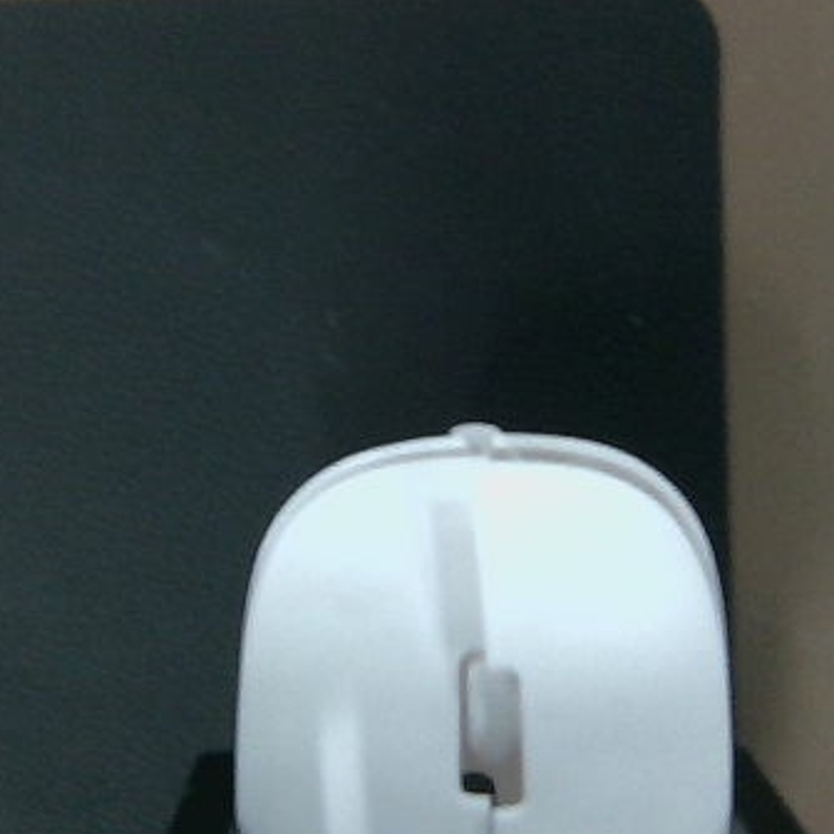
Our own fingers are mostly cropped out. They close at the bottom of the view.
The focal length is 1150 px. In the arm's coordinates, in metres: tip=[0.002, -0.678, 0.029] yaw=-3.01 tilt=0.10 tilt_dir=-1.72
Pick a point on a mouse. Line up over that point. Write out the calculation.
Mouse: at (482, 716)
Where the gripper would land: (469, 807)
Offset right in the image ≈ -0.002 m
Offset up in the image ≈ 0.022 m
Image right, in the arm's axes = (cos(yaw), sin(yaw)) = (cos(-3.01), sin(-3.01)) = (-0.991, -0.131)
Image up, in the arm's axes = (-sin(yaw), cos(yaw)) = (0.131, -0.991)
Move = offset right × image right + offset up × image up = -0.002 × (-0.991, -0.131) + 0.022 × (0.131, -0.991) = (0.005, -0.022) m
Goal = tip + move = (0.002, -0.678) + (0.005, -0.022) = (0.007, -0.700) m
Length of the move = √(0.005² + (-0.022)²) = 0.023 m
Lined up before the move (within 0.02 m)? 0.023 ≥ 0.02, so no
